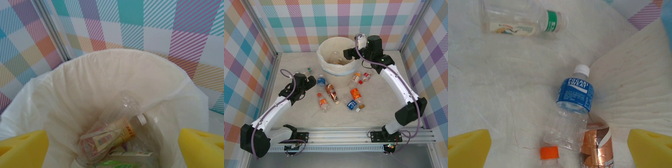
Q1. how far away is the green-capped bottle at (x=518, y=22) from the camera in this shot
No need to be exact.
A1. The distance from the camera to the green-capped bottle at (x=518, y=22) is 0.23 metres.

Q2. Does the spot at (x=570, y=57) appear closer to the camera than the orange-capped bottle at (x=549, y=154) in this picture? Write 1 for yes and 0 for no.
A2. 0

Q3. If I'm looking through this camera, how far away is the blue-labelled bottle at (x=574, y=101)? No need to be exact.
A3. The blue-labelled bottle at (x=574, y=101) sits 0.23 metres from the camera.

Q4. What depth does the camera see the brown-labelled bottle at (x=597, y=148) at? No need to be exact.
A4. The distance from the camera to the brown-labelled bottle at (x=597, y=148) is 0.23 metres.

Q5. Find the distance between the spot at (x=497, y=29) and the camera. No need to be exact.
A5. The estimated depth of the spot at (x=497, y=29) from the camera is 0.23 metres.

